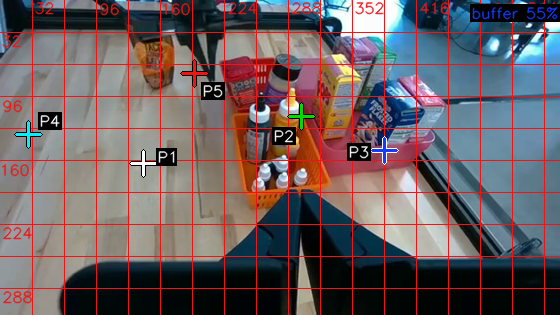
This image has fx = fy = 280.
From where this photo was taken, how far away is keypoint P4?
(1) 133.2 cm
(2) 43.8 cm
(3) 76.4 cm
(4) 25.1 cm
2
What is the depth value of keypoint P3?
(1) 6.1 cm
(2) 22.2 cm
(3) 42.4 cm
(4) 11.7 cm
3
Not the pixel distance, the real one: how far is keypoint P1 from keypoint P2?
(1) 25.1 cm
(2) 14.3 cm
1
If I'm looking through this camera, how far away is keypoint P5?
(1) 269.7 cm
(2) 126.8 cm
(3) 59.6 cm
3
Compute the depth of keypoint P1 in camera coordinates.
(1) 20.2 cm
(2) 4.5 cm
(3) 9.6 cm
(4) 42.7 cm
4
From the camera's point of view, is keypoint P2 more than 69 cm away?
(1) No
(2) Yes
1
